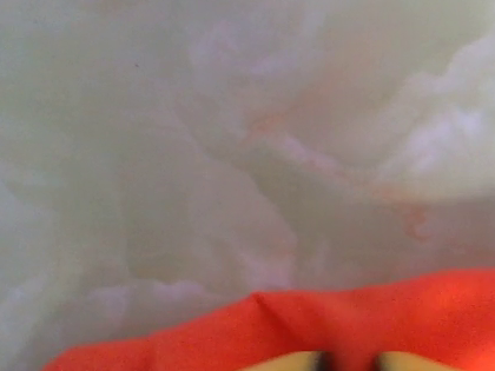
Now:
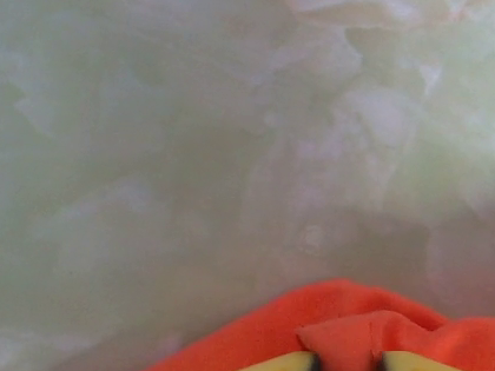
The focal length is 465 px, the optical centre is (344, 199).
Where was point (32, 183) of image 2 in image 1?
out of view
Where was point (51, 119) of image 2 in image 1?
out of view
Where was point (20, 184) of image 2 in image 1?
out of view
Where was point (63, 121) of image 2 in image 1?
out of view
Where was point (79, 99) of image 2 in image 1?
out of view
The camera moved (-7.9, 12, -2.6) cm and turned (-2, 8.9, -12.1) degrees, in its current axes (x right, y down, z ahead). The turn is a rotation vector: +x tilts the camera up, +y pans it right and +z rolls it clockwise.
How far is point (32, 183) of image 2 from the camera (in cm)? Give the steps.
In image 1: out of view, so can't triangulate
Estimated depth ~ 9.0 cm
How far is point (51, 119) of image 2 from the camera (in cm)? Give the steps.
In image 1: out of view, so can't triangulate
Estimated depth ~ 9.0 cm
